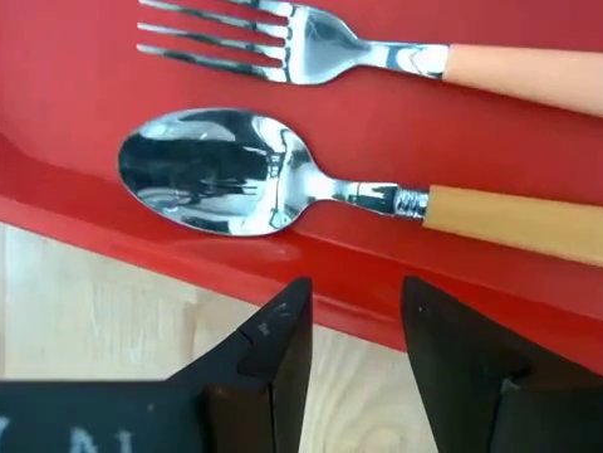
Operator: If you spun the picture half a turn, which of the fork located at (x=420, y=63) or the spoon located at (x=331, y=195) would sit lower in the frame?
Robot: the fork
Operator: Is the fork located at (x=420, y=63) closer to the image's right edge than to its left edge?
Robot: yes
